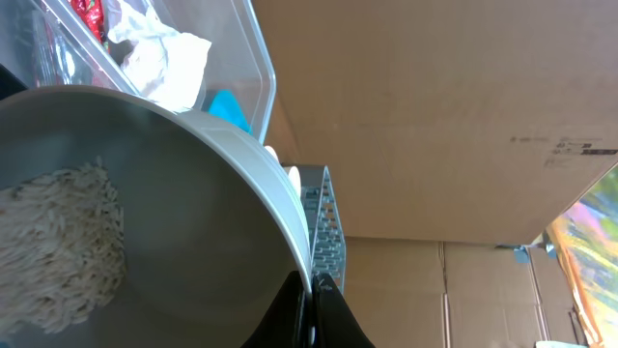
What distance separates pixel 323,100 from the camera? Measure in mm.
~706 mm

Estimate how far pixel 591,304 lies from pixel 519,100 in the physical scene. Measure in mm.
~902 mm

From where this photo was taken, how far away is pixel 490,287? Measure in mm.
~1132 mm

